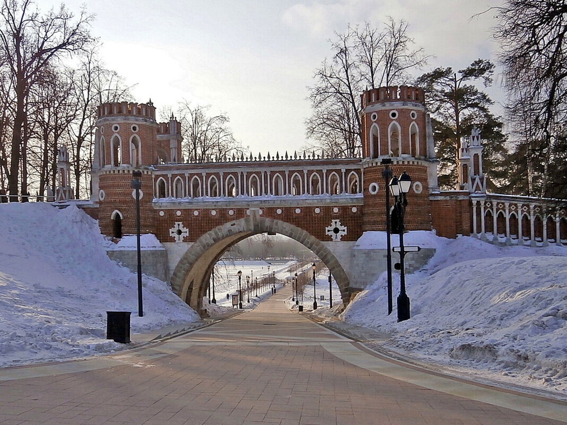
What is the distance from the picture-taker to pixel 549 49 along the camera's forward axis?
38.3 feet

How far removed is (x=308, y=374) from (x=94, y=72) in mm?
30916

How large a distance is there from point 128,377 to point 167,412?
2.30 metres

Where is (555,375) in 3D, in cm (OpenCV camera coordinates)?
(376, 226, 794)

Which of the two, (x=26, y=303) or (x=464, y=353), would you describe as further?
(x=26, y=303)

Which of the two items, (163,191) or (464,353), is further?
(163,191)

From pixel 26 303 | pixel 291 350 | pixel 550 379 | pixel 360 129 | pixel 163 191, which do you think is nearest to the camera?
pixel 550 379

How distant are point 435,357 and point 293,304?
42.7 metres

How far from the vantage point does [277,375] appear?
8773 millimetres

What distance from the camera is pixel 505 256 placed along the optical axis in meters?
21.5

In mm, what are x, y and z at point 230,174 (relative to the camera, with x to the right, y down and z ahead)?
(-2269, -1650, 24766)

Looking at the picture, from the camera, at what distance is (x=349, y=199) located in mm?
23578

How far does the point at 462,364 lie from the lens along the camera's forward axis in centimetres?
944

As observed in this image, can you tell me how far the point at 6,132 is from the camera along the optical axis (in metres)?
30.7

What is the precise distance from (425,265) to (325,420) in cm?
1659

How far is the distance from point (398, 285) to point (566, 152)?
938cm

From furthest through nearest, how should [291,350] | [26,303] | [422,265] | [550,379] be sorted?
[422,265] → [26,303] → [291,350] → [550,379]

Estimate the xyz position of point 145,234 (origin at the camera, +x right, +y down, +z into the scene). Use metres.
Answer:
(-5.95, 0.96, 24.72)

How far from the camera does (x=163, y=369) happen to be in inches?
366

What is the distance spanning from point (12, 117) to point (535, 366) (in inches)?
1119

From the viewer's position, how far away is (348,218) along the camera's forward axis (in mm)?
23688

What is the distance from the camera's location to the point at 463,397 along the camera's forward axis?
7238 mm

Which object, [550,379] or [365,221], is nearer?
[550,379]
